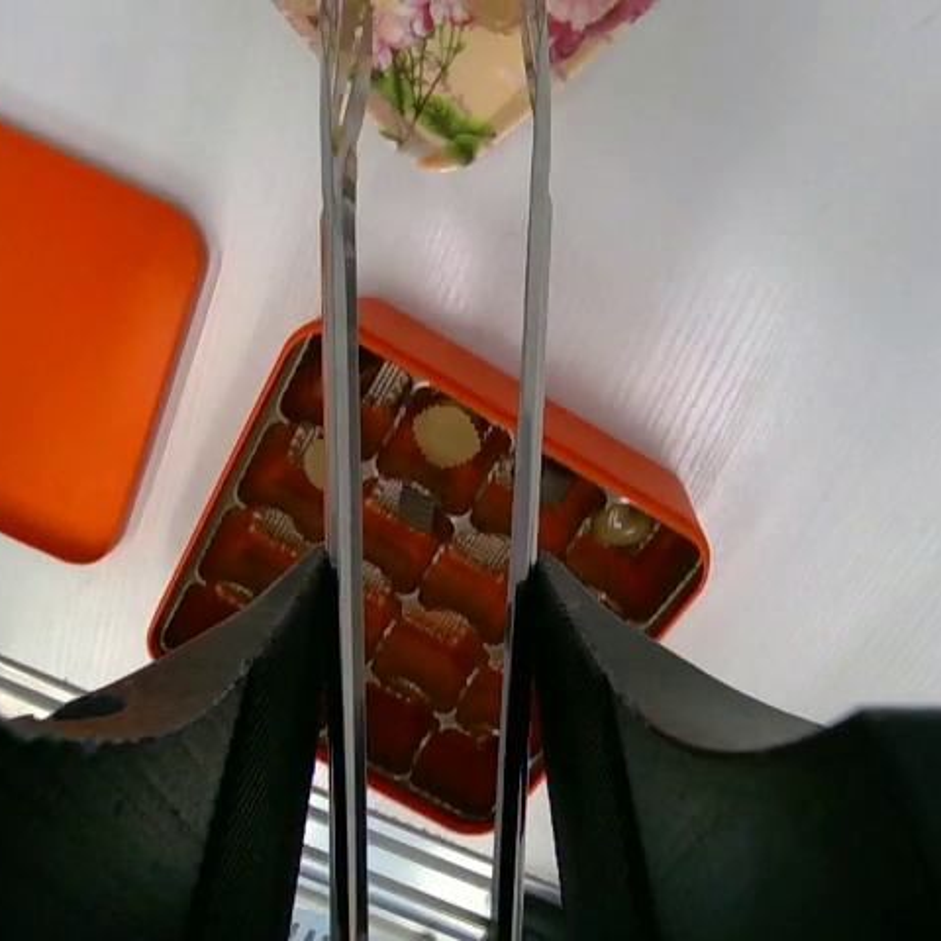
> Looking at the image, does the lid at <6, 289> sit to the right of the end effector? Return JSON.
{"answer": false}
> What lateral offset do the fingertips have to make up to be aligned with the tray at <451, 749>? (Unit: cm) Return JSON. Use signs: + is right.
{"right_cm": 0.6}
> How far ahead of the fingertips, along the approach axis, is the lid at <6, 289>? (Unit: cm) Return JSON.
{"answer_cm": 20.0}
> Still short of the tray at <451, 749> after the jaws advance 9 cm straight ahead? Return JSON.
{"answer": false}
